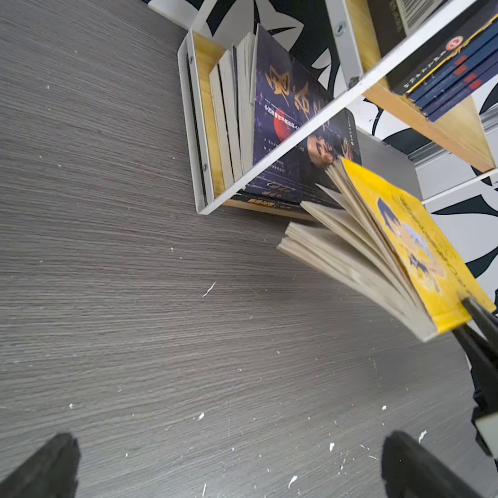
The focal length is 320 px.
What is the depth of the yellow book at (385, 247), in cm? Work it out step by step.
True size ≈ 15.2 cm
Edge pixels: (316, 203), (464, 298)
Size in pixels = √((464 − 316)² + (298 − 203)²) = 176 px
Depth = focal length × true size / size in pixels = 320 × 15.2 / 176 = 27.6 cm
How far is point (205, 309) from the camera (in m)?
0.331
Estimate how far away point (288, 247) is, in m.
0.284
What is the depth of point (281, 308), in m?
0.399
